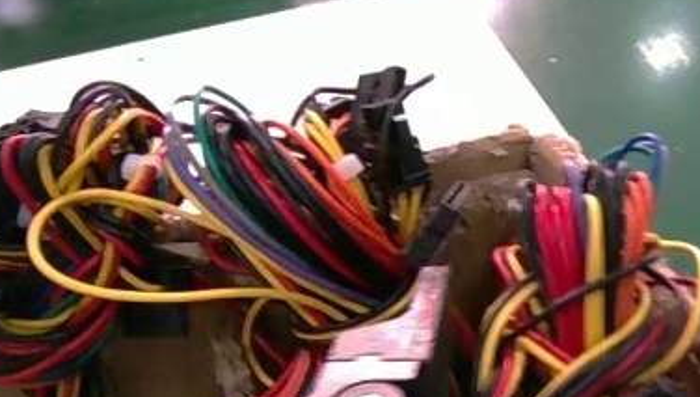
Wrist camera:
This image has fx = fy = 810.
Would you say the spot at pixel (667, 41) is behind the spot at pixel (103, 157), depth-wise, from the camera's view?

Yep

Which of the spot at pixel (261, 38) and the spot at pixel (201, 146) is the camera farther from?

The spot at pixel (261, 38)

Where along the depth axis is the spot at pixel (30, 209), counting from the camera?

About 0.186m

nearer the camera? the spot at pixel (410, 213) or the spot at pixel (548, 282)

The spot at pixel (548, 282)

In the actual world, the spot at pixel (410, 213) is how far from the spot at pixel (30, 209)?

About 0.078m

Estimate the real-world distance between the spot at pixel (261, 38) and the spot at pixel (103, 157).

About 0.735m

